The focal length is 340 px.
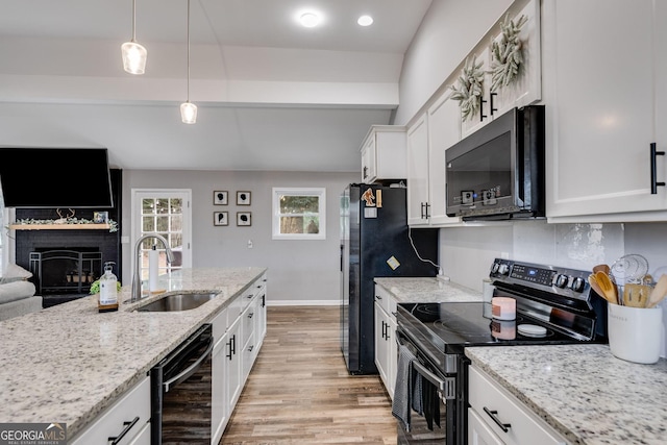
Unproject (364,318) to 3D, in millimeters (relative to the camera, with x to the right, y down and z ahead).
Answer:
(270, 842, 2975)

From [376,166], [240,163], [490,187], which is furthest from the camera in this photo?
[240,163]

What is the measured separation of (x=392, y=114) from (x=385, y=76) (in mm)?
484

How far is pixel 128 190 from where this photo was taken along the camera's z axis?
5.47 meters

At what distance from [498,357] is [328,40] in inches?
121

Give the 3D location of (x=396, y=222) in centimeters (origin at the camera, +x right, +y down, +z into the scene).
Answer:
(55, 0, 297)

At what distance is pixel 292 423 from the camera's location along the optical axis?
2.26 m

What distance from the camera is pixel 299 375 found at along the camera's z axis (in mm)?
2971

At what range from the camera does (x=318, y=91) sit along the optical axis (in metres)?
3.58

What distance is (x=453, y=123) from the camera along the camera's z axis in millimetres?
2029

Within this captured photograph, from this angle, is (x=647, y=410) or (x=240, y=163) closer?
(x=647, y=410)

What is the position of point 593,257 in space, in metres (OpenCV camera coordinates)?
(1.05, 0.14, 1.37)

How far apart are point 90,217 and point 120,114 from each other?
223 centimetres

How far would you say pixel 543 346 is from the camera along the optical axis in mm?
1235

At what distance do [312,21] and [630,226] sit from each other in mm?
2704

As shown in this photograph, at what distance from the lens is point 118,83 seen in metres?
3.44

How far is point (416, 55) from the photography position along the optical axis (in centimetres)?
301

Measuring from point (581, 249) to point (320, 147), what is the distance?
3.81 m

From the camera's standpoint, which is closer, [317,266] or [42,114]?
[42,114]

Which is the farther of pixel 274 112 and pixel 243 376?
pixel 274 112

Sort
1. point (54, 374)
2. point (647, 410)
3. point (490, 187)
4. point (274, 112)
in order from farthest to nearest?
point (274, 112) → point (490, 187) → point (54, 374) → point (647, 410)

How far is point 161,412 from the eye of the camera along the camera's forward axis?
1.15 m

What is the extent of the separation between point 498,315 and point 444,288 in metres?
0.93
